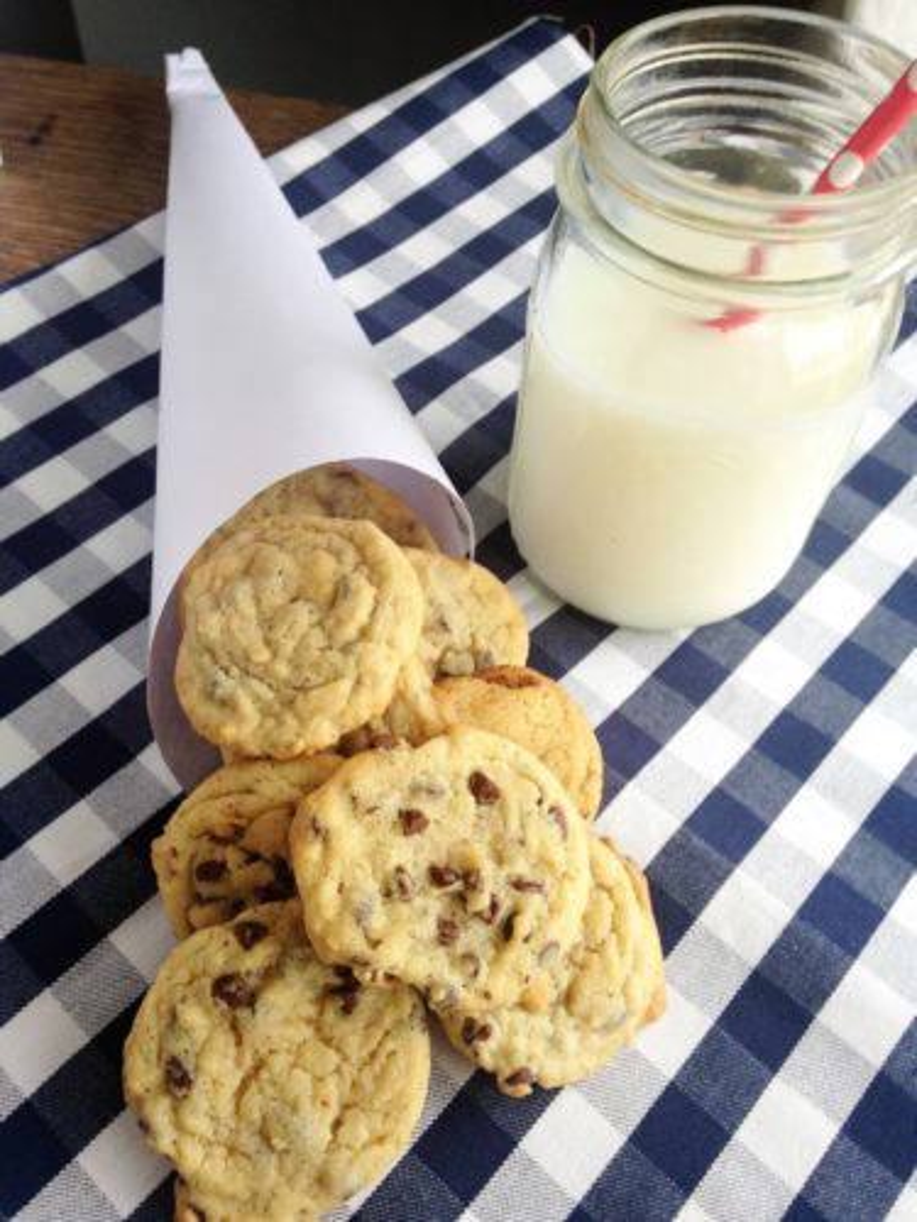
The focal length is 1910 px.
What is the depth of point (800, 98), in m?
0.471
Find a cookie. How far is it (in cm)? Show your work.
Position in the image: (443, 866)
Endpoints: (292, 854), (588, 881)
Size in pixels = √((588 - 292)² + (881 - 854)²) = 297 px
Real size ≈ 6.3 cm
Depth = focal length × real size / size in pixels = 1910 × 6.3 / 297 = 40.5 cm
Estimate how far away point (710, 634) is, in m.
0.517
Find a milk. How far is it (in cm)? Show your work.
Position in the image: (676, 441)
Endpoints: (519, 548), (886, 304)
Size in pixels = √((886 - 519)² + (548 - 304)²) = 441 px
Real size ≈ 10.7 cm
Depth = focal length × real size / size in pixels = 1910 × 10.7 / 441 = 46.3 cm
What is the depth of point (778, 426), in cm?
44.9
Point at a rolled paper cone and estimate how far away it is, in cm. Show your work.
Position in the image: (257, 372)
Endpoints: (191, 50), (213, 761)
Size in pixels = √((213 - 191)² + (761 - 50)²) = 711 px
Real size ≈ 17.7 cm
Depth = focal length × real size / size in pixels = 1910 × 17.7 / 711 = 47.5 cm
